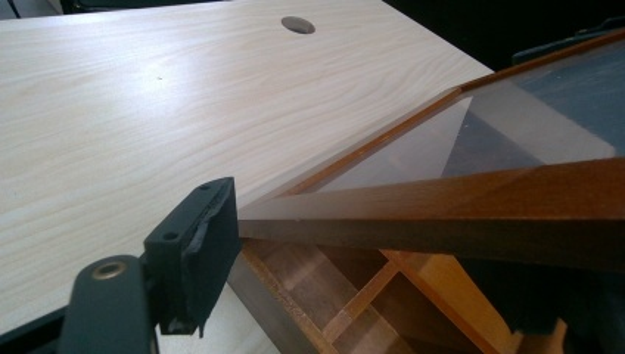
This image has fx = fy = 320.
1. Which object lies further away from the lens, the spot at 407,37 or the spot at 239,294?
The spot at 407,37 is the more distant one.
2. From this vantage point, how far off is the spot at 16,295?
Roughly 16.7 cm.
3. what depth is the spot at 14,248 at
18.1 cm.
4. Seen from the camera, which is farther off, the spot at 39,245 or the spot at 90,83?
The spot at 90,83, I'd say.
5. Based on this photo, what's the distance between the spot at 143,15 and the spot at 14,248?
That's roughly 29.5 cm.
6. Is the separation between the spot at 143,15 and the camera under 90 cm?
yes
